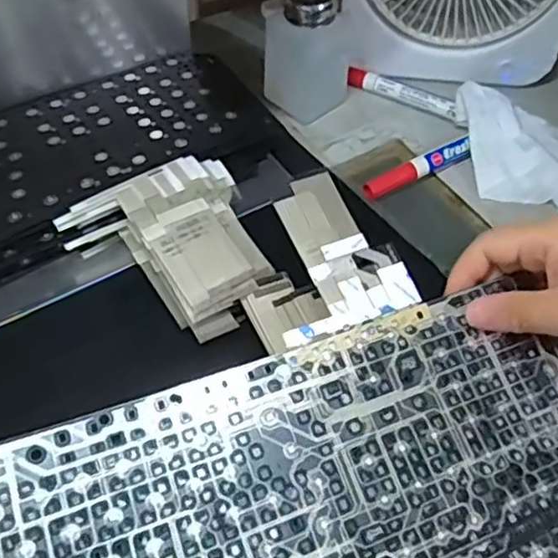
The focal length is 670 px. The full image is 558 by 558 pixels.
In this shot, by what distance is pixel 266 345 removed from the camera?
404mm

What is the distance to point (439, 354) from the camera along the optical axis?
1.217 feet

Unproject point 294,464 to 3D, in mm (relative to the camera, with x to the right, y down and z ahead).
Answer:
(8, 91, 340)

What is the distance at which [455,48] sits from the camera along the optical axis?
1.820 ft

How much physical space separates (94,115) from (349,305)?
257 millimetres

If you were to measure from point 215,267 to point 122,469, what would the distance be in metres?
0.133

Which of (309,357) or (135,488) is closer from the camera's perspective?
(135,488)

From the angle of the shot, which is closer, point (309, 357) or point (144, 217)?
point (309, 357)

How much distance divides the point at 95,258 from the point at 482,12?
363 mm

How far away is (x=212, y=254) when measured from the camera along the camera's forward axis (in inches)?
16.55

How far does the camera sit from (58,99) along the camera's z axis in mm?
522

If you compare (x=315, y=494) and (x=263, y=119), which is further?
(x=263, y=119)

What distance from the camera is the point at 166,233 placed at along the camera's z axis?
42.4 cm

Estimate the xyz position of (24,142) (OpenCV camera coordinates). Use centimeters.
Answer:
(-18.1, -9.8, 48.5)

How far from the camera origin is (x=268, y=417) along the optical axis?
349 millimetres

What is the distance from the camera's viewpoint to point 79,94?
527mm

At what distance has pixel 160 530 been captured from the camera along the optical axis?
323mm

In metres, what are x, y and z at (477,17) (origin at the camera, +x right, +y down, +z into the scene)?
(0.164, -0.216, 0.531)

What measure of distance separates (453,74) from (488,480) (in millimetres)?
364

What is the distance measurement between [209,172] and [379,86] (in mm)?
192

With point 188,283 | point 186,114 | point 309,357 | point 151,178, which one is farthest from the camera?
point 186,114

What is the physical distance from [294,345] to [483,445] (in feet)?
0.368

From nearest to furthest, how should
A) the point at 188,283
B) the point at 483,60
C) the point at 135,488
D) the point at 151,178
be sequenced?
the point at 135,488
the point at 188,283
the point at 151,178
the point at 483,60
